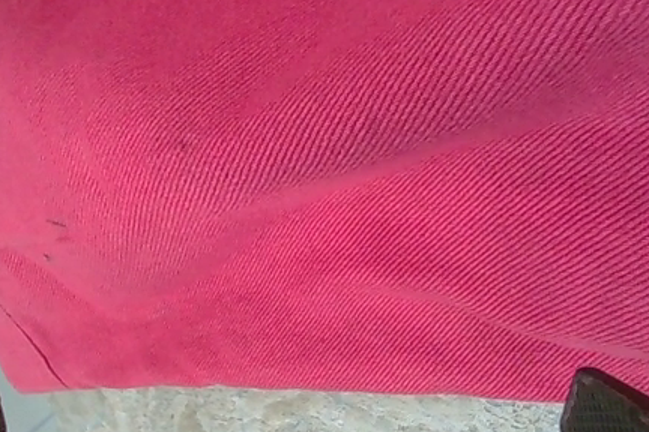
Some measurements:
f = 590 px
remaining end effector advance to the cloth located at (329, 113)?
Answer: Approx. 0.05 metres.
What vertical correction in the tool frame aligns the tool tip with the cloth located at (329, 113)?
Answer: 0.03 metres up.
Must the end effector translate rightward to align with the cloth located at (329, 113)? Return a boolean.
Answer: true
